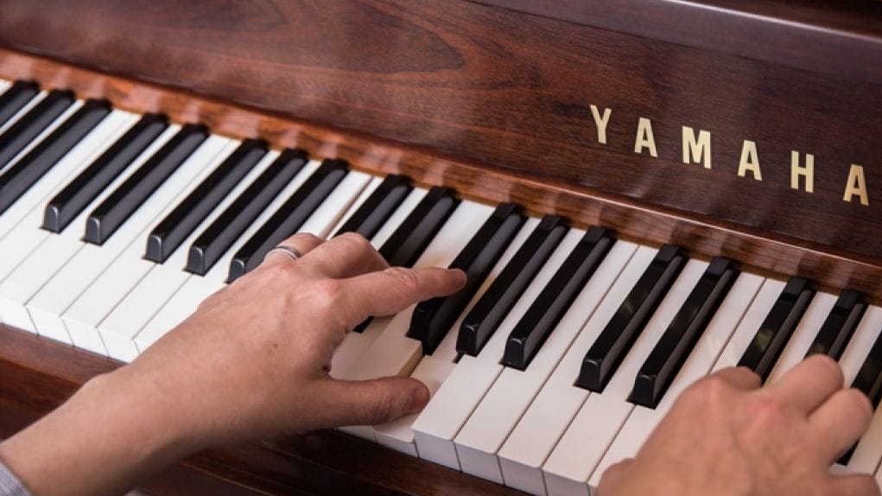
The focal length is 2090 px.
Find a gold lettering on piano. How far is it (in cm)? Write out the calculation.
Position in the image: (745, 157)
Opposite edges: (590, 113), (867, 188)
Span in the image = √((867 - 590)² + (188 - 113)²) = 287 px
Actual span ≈ 13.9 cm
Depth = focal length · actual span / span in the image = 2090 · 13.9 / 287 = 101.2 cm
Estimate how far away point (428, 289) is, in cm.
102.0
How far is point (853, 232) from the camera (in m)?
1.001
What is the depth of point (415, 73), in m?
1.077
